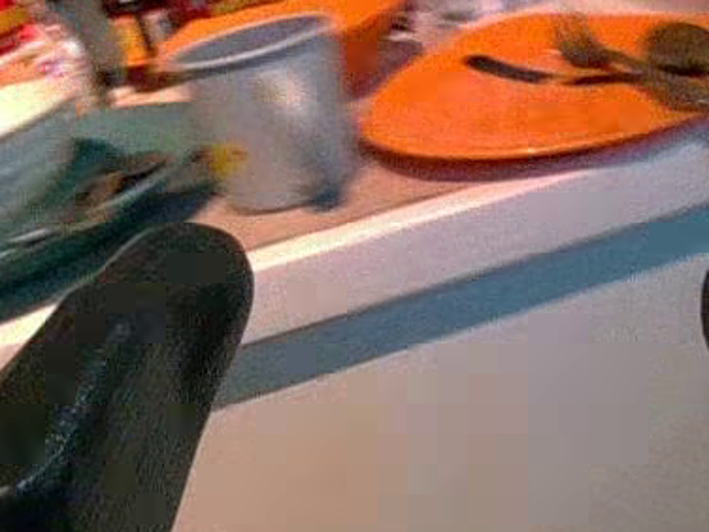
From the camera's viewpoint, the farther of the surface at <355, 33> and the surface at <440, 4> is the surface at <440, 4>.
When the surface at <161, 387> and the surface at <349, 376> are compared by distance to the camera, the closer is the surface at <161, 387>.
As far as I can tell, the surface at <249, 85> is 33.8 cm from the camera.
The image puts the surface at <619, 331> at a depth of 38.5 cm.
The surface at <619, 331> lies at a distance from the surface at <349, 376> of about 13.7 cm.
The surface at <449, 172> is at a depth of 36.0 cm.
